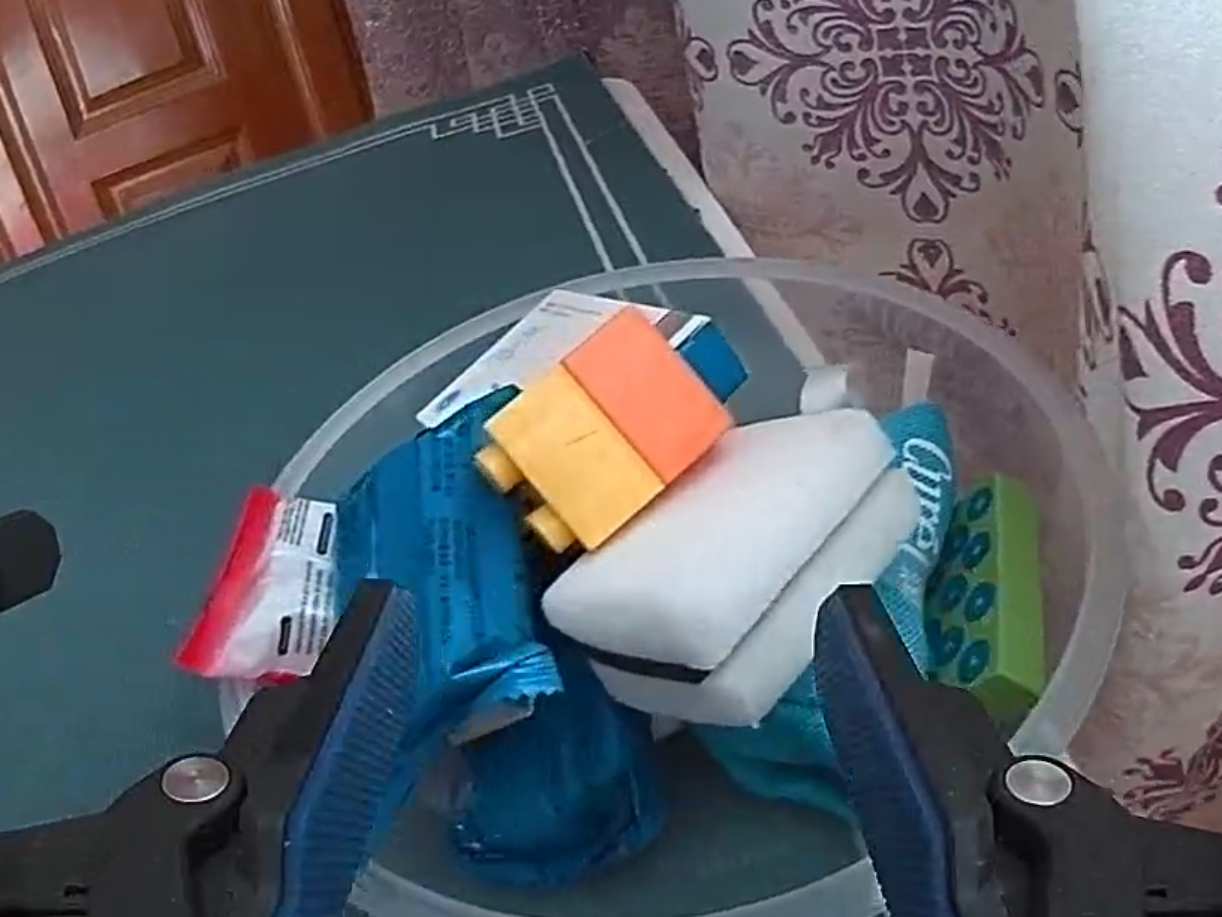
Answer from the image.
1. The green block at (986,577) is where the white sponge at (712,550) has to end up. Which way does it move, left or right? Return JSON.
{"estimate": "right"}
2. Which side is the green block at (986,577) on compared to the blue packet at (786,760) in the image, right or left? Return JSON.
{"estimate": "right"}
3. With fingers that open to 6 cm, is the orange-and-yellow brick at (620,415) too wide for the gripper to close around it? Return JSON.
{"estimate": false}
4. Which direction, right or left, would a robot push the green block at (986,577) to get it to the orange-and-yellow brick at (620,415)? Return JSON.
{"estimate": "left"}
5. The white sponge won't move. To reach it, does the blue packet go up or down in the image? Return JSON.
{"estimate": "up"}
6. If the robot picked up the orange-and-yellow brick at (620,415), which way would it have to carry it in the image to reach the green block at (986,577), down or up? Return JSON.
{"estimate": "down"}
